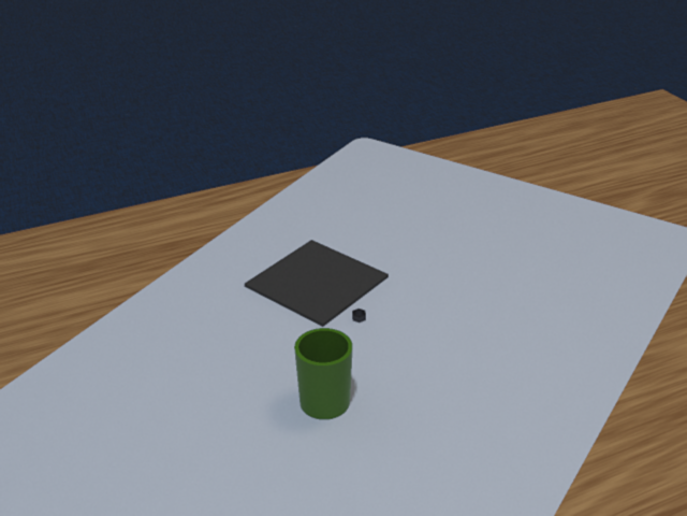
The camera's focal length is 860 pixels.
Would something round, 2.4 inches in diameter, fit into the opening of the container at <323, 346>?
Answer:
No
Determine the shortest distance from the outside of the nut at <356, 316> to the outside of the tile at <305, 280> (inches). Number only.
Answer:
0.3
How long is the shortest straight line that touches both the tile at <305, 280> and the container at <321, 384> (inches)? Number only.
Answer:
2.3
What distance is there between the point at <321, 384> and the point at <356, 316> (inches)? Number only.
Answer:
4.1
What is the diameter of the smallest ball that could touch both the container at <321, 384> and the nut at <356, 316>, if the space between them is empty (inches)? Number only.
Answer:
2.6
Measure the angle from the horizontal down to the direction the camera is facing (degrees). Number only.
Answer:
34
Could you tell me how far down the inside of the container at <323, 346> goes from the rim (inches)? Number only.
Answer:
1.7
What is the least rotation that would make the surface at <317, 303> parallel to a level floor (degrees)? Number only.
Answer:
0
